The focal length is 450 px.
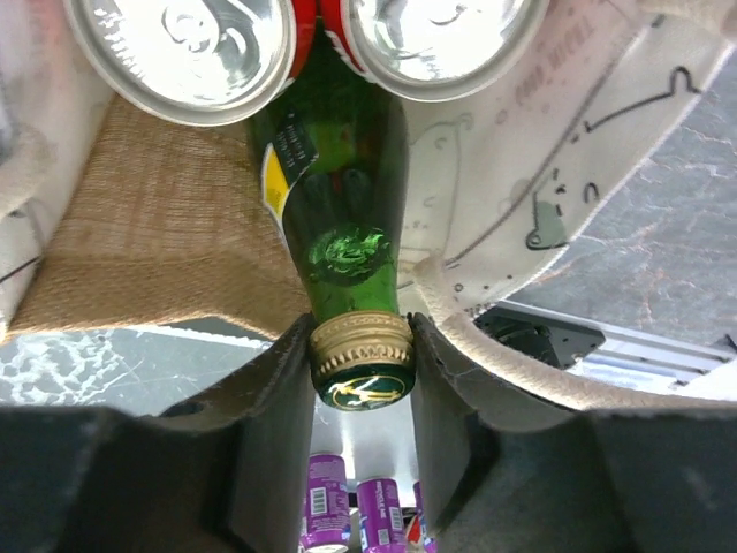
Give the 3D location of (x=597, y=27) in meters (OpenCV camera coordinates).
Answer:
(0.067, -0.073, 0.129)

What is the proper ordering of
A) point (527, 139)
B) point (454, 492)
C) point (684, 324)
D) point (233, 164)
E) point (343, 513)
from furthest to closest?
point (343, 513) → point (684, 324) → point (233, 164) → point (527, 139) → point (454, 492)

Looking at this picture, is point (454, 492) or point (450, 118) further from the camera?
point (450, 118)

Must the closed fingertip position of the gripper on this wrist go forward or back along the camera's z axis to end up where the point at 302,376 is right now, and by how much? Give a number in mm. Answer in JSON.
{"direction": "back", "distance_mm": 37}

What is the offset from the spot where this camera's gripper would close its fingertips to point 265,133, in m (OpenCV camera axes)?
(-0.033, -0.066, 0.002)

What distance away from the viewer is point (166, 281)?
0.149 meters

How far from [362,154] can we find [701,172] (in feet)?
1.005

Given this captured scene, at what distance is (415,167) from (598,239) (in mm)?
249

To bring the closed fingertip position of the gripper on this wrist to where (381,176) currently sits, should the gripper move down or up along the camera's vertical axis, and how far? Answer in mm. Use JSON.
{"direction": "up", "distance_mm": 49}

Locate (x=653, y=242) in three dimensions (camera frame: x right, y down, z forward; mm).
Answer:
(241, -30, 376)

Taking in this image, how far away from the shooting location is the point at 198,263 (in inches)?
6.10

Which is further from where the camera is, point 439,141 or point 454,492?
point 439,141

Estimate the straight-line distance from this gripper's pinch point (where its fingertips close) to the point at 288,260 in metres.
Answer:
0.051

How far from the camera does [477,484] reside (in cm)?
6.3

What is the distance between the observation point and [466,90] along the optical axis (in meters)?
0.134

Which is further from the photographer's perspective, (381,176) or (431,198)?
(431,198)

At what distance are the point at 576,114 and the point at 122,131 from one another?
183mm

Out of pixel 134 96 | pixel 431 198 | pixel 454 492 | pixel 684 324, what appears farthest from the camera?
pixel 684 324

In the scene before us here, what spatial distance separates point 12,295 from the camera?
0.423 ft

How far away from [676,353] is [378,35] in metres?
0.571

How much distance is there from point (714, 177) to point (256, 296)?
352mm

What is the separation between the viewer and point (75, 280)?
142 millimetres

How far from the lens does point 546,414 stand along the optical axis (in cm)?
7.1

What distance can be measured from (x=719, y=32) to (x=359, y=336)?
0.107 m

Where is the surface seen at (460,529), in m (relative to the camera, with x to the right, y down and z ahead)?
(0.016, 0.045, 0.079)

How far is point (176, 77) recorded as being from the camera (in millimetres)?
124

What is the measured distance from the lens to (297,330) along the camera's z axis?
0.126 meters
